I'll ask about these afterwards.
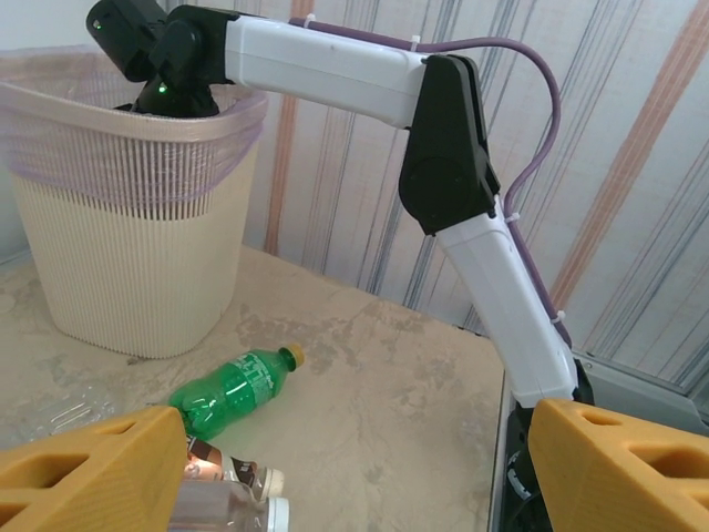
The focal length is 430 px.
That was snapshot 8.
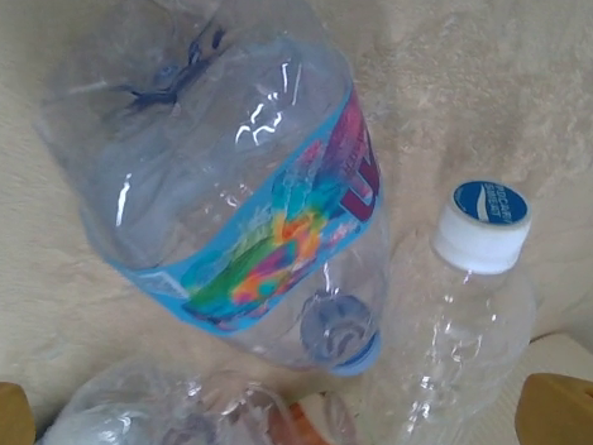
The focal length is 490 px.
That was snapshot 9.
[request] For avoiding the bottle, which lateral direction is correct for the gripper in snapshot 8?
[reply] Right.
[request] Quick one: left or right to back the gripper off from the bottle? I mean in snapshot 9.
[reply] Left.
